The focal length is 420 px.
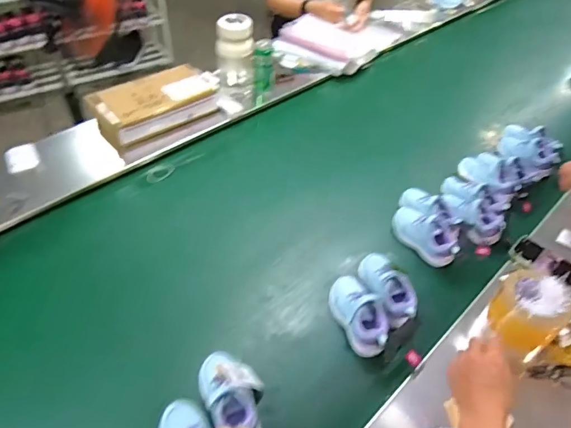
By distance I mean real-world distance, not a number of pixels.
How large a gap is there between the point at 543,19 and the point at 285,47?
4.985 ft

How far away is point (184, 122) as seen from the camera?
111.4 centimetres

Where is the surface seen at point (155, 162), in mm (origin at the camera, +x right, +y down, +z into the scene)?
(-331, -130, 1070)

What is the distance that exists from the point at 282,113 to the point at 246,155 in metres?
0.185

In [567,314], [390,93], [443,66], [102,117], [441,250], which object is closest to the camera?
[567,314]

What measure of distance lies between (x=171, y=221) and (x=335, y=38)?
820 millimetres

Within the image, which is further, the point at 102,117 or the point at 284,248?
the point at 284,248

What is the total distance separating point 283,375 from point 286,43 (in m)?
1.065

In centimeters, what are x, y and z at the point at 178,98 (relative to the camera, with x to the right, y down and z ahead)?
(-28.3, -30.6, 111.0)

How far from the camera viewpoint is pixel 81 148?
121.6 centimetres

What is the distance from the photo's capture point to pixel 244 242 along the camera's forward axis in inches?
47.85

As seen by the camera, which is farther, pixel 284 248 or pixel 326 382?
pixel 284 248

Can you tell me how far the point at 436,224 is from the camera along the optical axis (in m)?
0.870

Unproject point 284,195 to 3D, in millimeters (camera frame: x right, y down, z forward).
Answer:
(-2, -57, 1279)

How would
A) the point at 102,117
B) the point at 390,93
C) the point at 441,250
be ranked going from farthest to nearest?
the point at 390,93 → the point at 102,117 → the point at 441,250

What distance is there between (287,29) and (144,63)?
1268mm

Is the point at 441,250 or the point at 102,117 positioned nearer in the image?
the point at 441,250

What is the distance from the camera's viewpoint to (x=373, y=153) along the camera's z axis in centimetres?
135.0

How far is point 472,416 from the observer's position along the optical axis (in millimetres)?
518

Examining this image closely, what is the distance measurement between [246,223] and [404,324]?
0.611 m

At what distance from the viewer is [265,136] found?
1250 mm

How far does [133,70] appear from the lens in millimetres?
2323

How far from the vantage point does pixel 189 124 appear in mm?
1124
